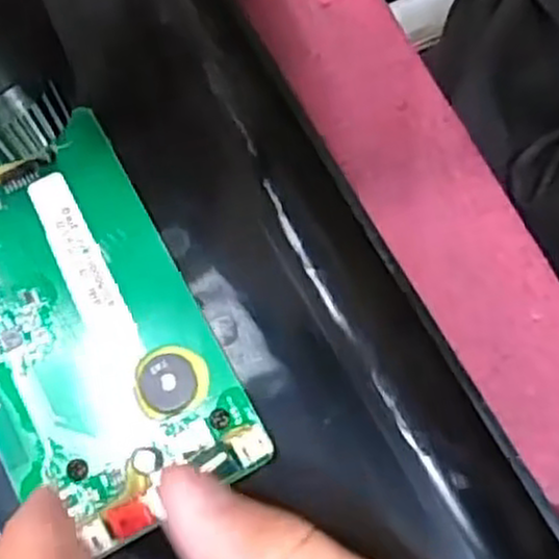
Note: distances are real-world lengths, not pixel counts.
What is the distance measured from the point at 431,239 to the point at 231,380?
66mm

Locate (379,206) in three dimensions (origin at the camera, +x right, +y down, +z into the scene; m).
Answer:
(0.028, -0.020, 0.226)

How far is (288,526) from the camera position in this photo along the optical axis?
0.151 m

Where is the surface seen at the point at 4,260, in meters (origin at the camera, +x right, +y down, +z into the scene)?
(-0.072, -0.005, 0.213)

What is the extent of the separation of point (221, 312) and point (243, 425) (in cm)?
3.1

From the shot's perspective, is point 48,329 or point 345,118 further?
point 345,118

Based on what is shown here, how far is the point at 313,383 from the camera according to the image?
0.707ft

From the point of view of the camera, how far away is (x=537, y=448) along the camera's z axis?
214 millimetres

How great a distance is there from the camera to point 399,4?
0.887 meters

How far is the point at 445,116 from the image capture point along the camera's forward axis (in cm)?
23.0

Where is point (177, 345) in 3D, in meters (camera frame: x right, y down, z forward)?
(-0.026, 0.017, 0.210)

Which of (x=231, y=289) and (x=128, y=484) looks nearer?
(x=128, y=484)

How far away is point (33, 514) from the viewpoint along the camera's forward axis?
0.142 m

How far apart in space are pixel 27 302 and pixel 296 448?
78 millimetres

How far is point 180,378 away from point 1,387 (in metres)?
0.046

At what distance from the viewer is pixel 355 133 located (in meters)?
0.231

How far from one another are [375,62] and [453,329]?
0.259ft

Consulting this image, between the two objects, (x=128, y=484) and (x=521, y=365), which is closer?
(x=128, y=484)

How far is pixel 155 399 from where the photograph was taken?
201mm

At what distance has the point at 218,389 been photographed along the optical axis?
207mm
